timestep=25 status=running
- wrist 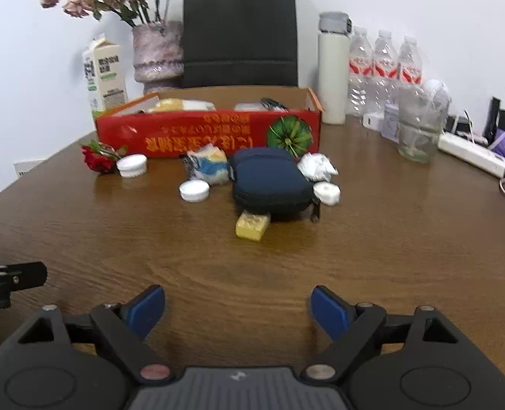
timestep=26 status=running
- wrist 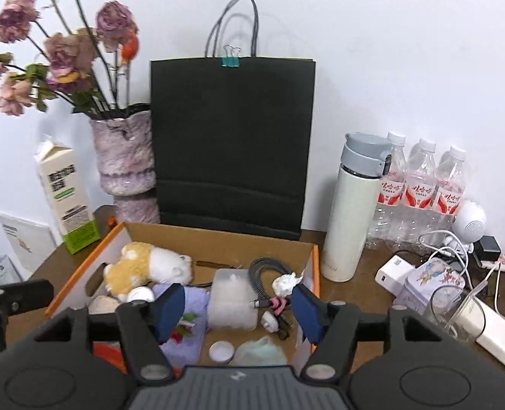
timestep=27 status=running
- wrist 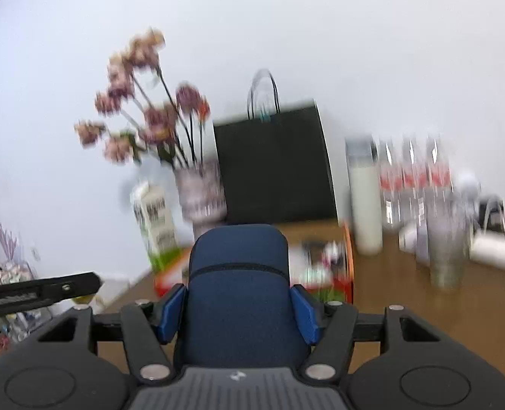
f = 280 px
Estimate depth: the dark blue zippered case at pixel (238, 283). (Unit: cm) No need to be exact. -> Approximately 11 centimetres.
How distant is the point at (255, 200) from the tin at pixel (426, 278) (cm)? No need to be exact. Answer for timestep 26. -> Approximately 29 centimetres.
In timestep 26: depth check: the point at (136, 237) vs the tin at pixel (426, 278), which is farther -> The point at (136, 237).
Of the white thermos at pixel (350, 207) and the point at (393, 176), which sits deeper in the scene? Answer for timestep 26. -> The point at (393, 176).
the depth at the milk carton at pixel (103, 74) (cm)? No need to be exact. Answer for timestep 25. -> Approximately 51 centimetres.
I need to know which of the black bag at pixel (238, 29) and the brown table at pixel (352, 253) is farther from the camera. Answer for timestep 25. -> The black bag.
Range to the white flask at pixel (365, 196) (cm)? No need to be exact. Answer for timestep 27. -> Approximately 53 centimetres.
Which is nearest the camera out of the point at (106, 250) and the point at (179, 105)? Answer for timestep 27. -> The point at (179, 105).
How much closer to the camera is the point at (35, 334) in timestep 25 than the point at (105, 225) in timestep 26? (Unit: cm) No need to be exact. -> 49 centimetres.
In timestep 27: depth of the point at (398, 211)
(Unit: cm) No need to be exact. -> Approximately 62 centimetres.
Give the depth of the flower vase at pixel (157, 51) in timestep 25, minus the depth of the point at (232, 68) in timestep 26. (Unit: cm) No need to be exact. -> 19 centimetres.
